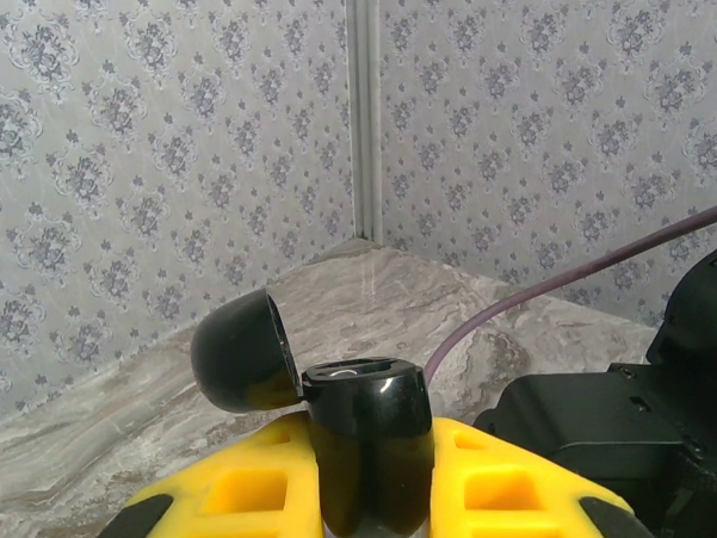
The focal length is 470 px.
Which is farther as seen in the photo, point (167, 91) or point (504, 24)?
point (504, 24)

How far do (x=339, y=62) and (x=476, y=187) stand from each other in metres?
0.32

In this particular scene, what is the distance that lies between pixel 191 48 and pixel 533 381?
0.60 meters

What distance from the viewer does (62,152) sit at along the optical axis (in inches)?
20.10

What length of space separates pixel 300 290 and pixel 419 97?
0.38m

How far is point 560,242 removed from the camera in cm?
73.4

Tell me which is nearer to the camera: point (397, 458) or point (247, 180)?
point (397, 458)

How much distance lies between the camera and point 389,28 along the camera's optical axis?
2.561 feet

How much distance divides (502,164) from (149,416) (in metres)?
0.61

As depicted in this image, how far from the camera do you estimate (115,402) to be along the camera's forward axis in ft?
1.76

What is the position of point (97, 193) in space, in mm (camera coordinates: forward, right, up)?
(550, -305, 88)

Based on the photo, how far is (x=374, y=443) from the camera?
6.9 centimetres

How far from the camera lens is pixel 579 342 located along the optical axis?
0.60 meters

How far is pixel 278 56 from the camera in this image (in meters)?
0.70

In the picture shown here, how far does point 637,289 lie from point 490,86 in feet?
1.24

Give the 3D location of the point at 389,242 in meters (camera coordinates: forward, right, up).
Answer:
(0.963, 0.064, 0.054)

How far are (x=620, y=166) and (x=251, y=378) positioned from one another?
700 millimetres

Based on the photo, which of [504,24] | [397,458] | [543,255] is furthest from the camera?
[543,255]

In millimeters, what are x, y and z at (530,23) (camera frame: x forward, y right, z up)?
(644, 239, 342)

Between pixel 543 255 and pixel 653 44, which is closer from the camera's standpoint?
pixel 653 44

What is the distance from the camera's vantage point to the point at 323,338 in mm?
632

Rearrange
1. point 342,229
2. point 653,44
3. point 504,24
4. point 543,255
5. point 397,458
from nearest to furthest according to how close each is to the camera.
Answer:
point 397,458 → point 653,44 → point 504,24 → point 543,255 → point 342,229

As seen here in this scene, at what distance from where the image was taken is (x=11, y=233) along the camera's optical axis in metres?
0.49
